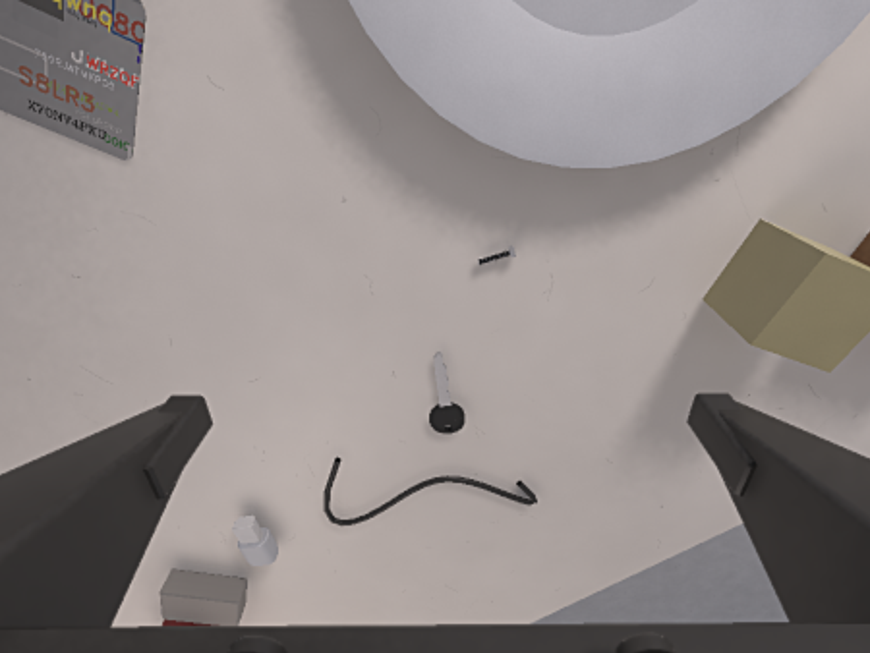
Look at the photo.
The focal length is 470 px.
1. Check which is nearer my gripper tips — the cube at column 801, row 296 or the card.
The cube.
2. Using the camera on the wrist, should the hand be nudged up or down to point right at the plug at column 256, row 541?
Down.
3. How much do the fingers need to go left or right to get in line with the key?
0.1 inches left.
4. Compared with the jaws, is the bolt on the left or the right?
Right.
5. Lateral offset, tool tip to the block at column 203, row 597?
6.3 inches left.
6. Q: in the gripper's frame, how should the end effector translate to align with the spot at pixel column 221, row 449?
5.0 inches left; 4.8 inches down.
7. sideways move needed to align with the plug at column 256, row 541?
4.6 inches left.
